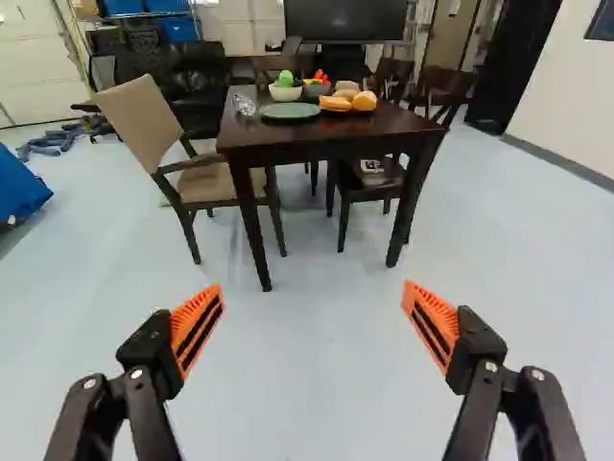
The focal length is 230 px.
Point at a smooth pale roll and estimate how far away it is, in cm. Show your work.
Pixel: (366, 101)
Edge pixels: (352, 101), (376, 101)
Size in pixels = 376 − 352 = 24 px
Actual size ≈ 9.4 cm
Distance = focal length × actual size ÷ size in pixels = 230 × 9.4 ÷ 24 = 90.1 cm
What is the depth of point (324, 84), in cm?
112.2
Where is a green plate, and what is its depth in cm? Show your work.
Pixel: (280, 110)
Edge pixels: (259, 110), (319, 110)
Size in pixels = 319 − 259 = 60 px
Actual size ≈ 24.0 cm
Distance = focal length × actual size ÷ size in pixels = 230 × 24.0 ÷ 60 = 92.0 cm
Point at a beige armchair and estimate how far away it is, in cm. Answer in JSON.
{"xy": [135, 108], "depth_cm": 84.3}
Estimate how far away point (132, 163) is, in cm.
221.4
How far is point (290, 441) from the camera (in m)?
0.696
